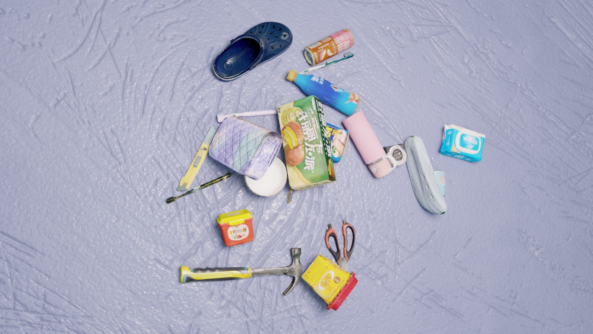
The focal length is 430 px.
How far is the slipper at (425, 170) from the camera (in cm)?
125.6
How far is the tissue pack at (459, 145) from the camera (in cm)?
131.2
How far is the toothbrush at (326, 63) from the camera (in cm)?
126.4
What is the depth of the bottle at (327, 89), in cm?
122.5
